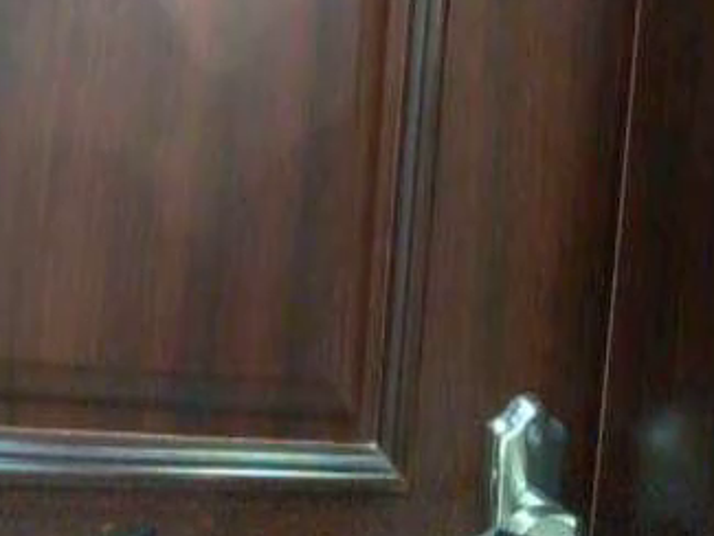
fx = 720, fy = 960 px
Operator: Of the surface at (603, 365) and the surface at (203, 462), which has the smaller depth? Reply in plain English.
Robot: It's the surface at (203, 462).
Operator: What is the depth value of the surface at (587, 102)? Report lengths in centimeters. Reply in plain English.
Robot: Depth: 42.0 cm.
Operator: Range to the surface at (374, 99)? Report lengths in centimeters. Reply in plain English.
Robot: Estimated at 38.8 cm.
Operator: The surface at (469, 400) — depth? Report lengths in centimeters. Reply in plain English.
Robot: Roughly 40.8 cm.
